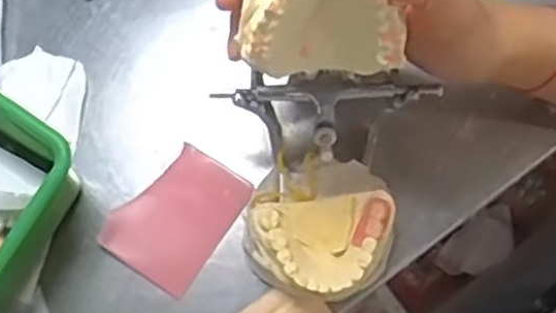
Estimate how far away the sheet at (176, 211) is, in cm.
40.4
